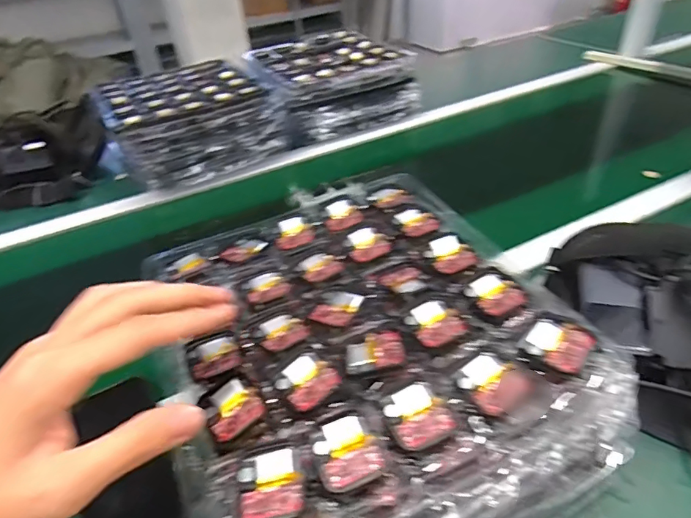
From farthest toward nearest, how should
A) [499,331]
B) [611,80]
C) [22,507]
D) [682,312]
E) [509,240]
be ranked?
1. [611,80]
2. [509,240]
3. [682,312]
4. [499,331]
5. [22,507]

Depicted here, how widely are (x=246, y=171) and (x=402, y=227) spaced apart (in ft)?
1.714

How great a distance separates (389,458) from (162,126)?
67.6 cm

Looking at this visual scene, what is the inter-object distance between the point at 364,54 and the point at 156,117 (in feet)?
1.421

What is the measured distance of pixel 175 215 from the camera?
83.8 centimetres

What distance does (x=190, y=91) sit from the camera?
831mm

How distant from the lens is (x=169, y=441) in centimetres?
24.1

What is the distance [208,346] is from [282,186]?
2.020ft

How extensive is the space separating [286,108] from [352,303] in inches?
23.13

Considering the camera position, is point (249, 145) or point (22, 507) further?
point (249, 145)

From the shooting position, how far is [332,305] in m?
0.363

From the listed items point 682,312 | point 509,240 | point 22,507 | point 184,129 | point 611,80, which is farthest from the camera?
point 611,80

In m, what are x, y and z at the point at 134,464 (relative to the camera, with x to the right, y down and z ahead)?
(-0.101, 0.098, 0.231)

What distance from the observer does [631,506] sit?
1.250 ft

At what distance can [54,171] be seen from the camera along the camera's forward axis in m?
0.863

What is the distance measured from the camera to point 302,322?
1.154 feet

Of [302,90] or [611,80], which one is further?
[611,80]

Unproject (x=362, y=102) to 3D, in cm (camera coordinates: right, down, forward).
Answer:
(3.2, -29.6, 92.1)

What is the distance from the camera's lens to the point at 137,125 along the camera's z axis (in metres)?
0.749

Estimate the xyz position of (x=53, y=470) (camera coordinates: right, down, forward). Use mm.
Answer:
(-131, 95, 217)

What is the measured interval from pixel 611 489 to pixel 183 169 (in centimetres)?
72.0

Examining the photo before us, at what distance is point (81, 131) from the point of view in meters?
0.959

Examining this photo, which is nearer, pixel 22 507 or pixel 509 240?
pixel 22 507
